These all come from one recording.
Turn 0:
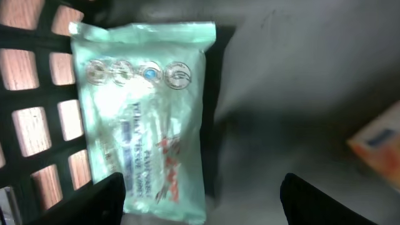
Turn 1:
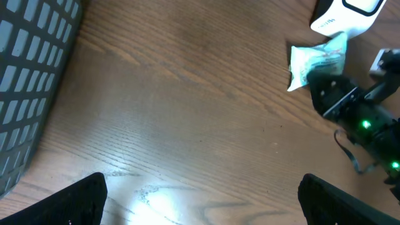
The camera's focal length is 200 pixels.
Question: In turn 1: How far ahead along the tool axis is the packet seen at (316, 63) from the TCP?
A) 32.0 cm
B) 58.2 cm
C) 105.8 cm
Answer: A

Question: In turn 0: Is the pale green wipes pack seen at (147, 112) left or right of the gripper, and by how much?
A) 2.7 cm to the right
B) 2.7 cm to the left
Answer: B

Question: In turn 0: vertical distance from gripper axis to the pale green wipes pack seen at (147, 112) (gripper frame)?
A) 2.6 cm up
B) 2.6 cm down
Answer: A

